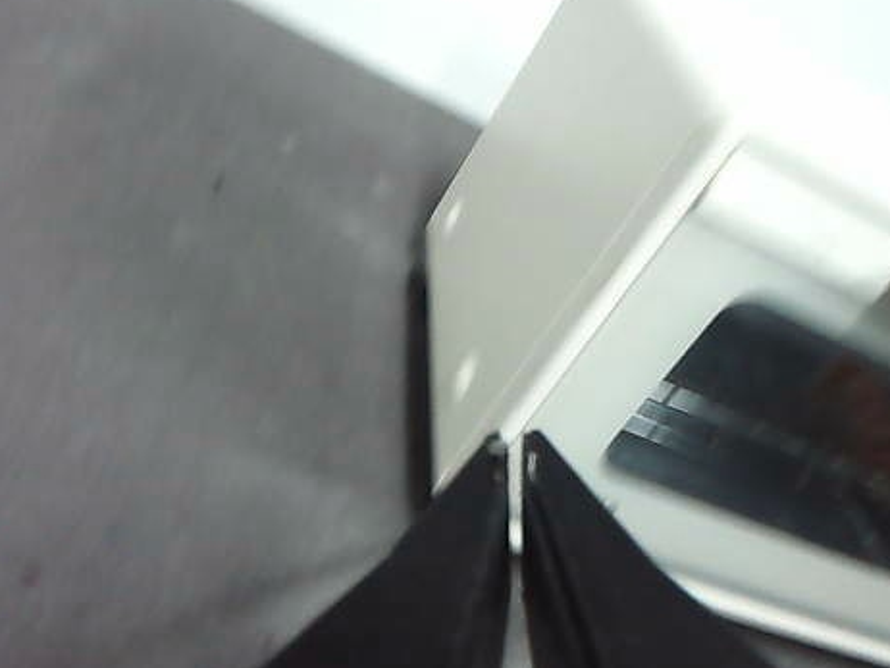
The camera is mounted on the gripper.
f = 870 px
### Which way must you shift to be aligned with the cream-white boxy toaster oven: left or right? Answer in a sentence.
Compared with the jaws, the cream-white boxy toaster oven is off to the right.

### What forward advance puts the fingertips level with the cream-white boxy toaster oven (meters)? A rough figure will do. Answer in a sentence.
The axial distance from the jaws to the cream-white boxy toaster oven is 0.15 metres.

